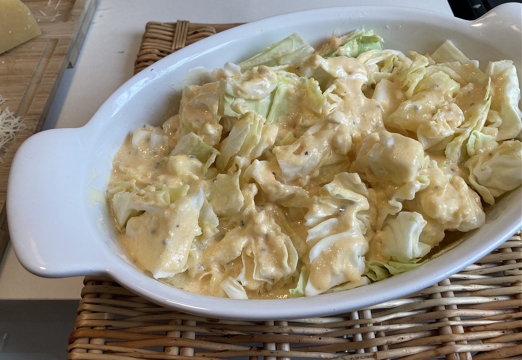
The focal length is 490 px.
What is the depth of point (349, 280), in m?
0.30
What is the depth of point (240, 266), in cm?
31.9
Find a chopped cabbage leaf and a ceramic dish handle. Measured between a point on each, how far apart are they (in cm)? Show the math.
Chopped cabbage leaf: at (256, 247), depth ≈ 31.6 cm
Ceramic dish handle: at (39, 196), depth ≈ 29.3 cm
Gap in the image plane ≈ 13.3 cm
Depth gap = 31.6 − 29.3 = 2.3 cm
Total distance = √(gap in the image plane² + depth gap²) = √(13.3² + 2.3²) = 13.5 cm
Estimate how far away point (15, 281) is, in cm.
38.3
